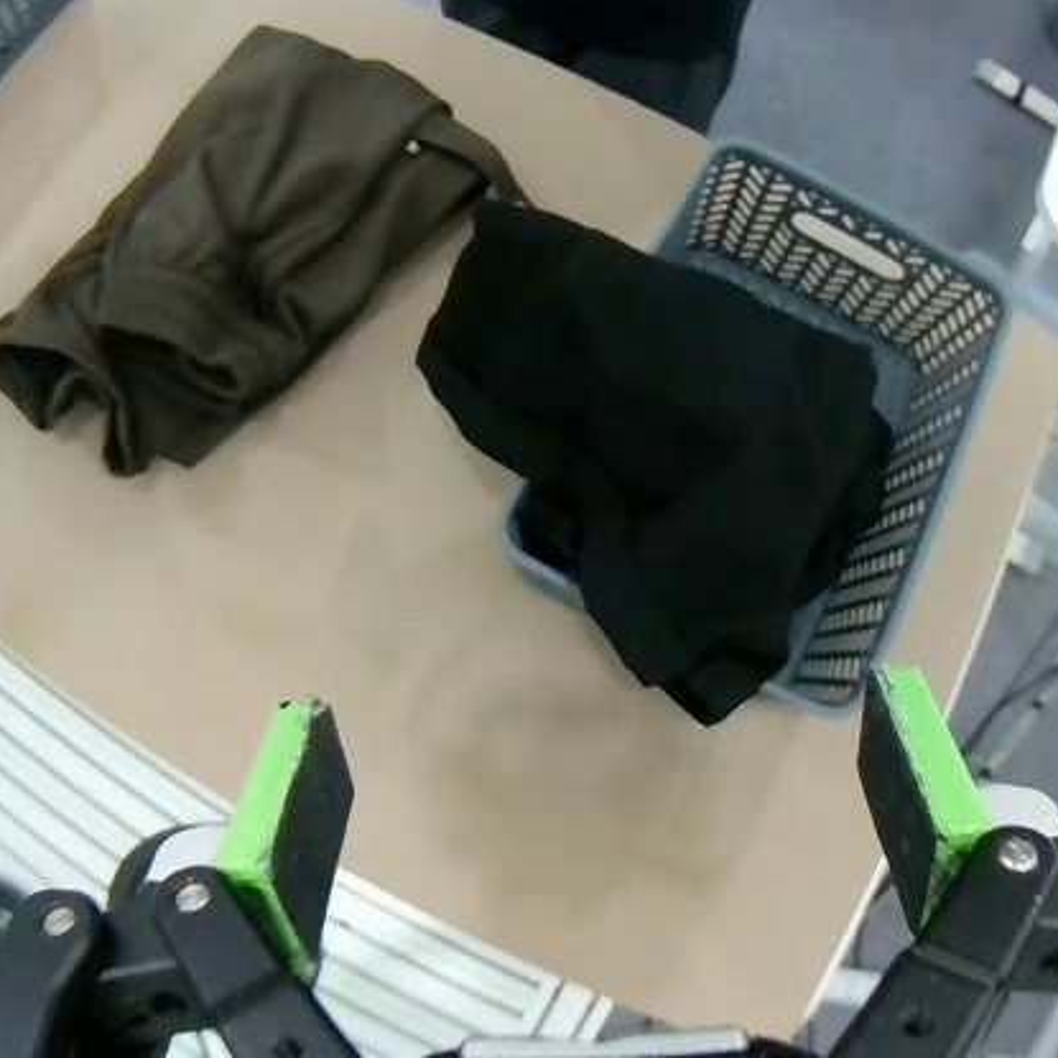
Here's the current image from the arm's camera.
How far does the camera sit from the black garment at (659, 449)? Round it.
Answer:
I'd say 17 inches.
Could you tell me whether the black garment at (659, 449) would fit into a gap 10 inches wide?
Answer:
yes
How far does the drawstring at (470, 156) lie from the point of view of this shot? Round it.
Answer:
It's roughly 24 inches from the lens.
